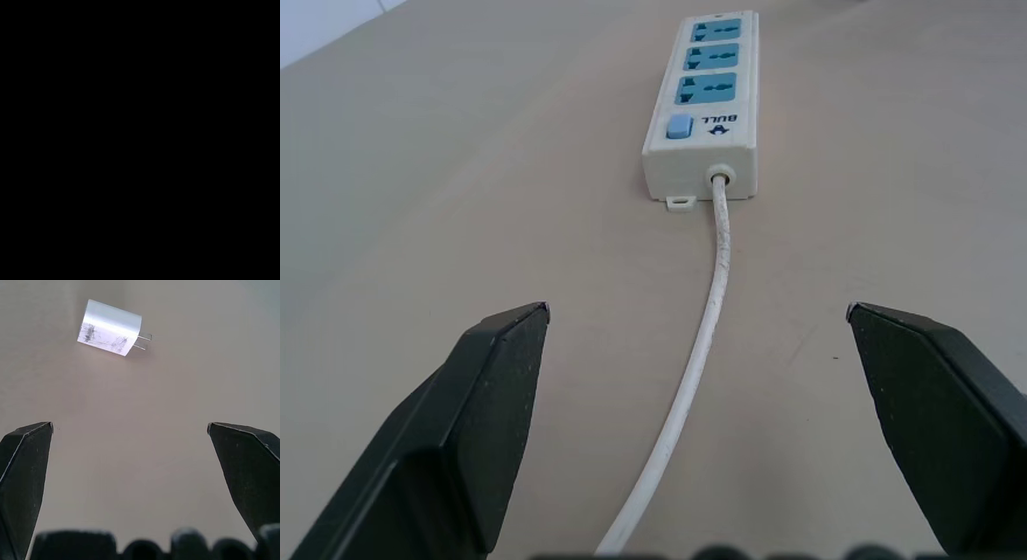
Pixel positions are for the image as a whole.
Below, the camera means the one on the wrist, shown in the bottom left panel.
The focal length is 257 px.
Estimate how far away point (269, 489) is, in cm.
6.9
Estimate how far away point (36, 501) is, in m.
0.082
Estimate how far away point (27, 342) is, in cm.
22.1
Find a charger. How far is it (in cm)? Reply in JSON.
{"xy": [108, 327], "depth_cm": 21.2}
